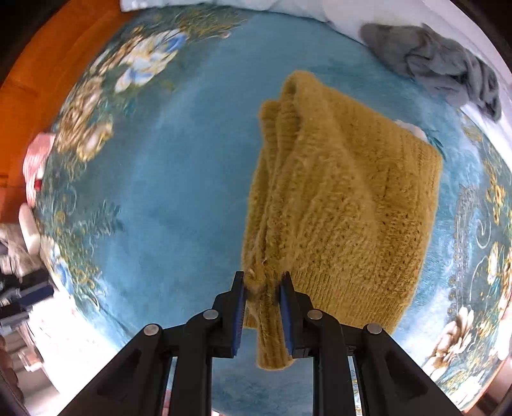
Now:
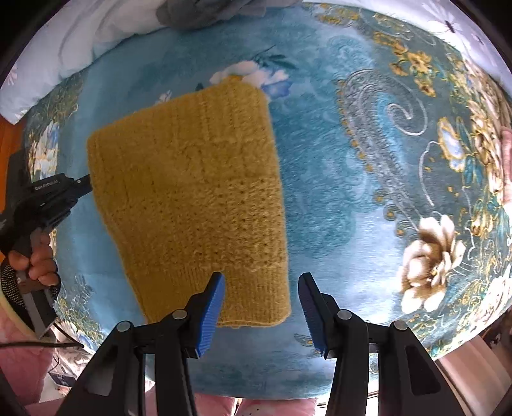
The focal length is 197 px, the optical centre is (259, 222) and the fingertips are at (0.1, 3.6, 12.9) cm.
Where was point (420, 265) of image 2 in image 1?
[447, 340]
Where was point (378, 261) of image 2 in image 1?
[431, 327]
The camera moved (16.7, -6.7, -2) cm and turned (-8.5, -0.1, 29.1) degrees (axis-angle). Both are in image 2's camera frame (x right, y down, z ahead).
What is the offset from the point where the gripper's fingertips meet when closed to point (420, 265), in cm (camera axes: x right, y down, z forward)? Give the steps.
Match in image 1: (447, 340)
Lens distortion: too large to triangulate
Depth by eye ≈ 20.6 cm
Right of the camera ≈ 22.9 cm
Down from the camera ≈ 6.1 cm
Offset = (right, down, depth) − fingertips = (22.9, 6.1, 20.6) − (0.1, 3.6, 12.9) = (22.8, 2.5, 7.7) cm
Between the fingers? no
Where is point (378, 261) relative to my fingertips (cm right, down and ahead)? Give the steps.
Match in image 1: (431, 327)
Lens distortion: too large to triangulate
Depth by eye ≈ 22.6 cm
Right of the camera ≈ 16.0 cm
Down from the camera ≈ 5.3 cm
Offset = (right, down, depth) − fingertips = (16.0, 5.3, 22.6) − (0.1, 3.6, 12.9) = (15.9, 1.7, 9.7) cm
Between the fingers? no
